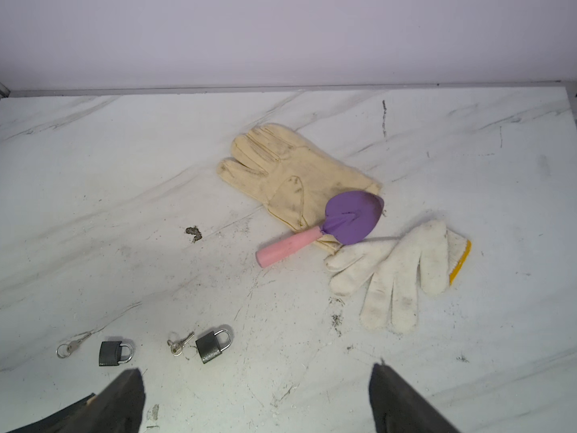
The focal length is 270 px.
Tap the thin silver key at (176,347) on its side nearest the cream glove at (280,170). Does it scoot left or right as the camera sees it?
left
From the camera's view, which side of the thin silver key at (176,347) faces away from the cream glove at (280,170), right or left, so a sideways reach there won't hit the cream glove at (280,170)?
left
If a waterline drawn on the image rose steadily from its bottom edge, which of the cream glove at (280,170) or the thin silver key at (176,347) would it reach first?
the thin silver key
